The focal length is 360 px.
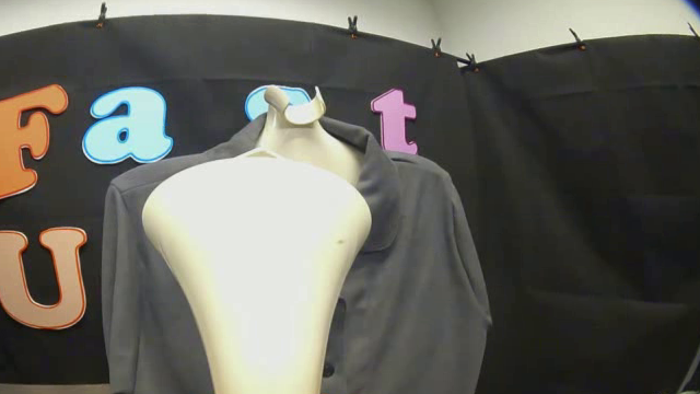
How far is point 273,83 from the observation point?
1.045m

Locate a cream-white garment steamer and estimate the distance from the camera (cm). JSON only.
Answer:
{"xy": [260, 308], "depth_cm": 10.9}

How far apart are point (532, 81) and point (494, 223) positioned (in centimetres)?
65.7

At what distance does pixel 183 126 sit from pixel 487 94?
1.147m

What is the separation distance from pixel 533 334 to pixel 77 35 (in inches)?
73.39

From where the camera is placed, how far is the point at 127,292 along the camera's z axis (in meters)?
0.264

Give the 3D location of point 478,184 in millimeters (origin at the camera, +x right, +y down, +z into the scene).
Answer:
(518, -74, 1379)

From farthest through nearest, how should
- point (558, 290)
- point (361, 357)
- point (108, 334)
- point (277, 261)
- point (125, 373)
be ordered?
point (558, 290)
point (361, 357)
point (108, 334)
point (125, 373)
point (277, 261)

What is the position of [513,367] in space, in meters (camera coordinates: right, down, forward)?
(0.636, 0.649, 1.066)

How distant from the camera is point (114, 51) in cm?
82.2

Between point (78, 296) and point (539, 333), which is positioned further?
point (539, 333)

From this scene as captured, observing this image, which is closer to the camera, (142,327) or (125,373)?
(125,373)

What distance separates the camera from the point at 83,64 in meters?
0.774

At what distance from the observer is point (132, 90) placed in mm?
843

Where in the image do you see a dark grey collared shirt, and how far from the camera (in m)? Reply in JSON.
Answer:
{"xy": [412, 286], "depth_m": 0.404}

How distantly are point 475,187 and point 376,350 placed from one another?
1121 mm

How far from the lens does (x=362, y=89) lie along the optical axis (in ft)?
3.888

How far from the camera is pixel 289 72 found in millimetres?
1074

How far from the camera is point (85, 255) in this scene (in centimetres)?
74.8

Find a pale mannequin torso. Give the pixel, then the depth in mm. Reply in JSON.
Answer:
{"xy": [306, 146], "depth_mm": 391}
